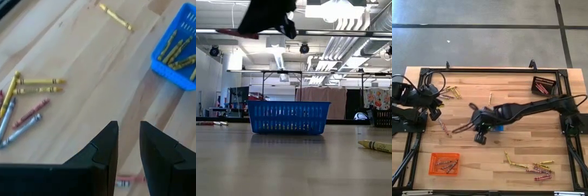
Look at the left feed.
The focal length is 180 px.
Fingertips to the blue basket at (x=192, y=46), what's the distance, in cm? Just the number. 35.1
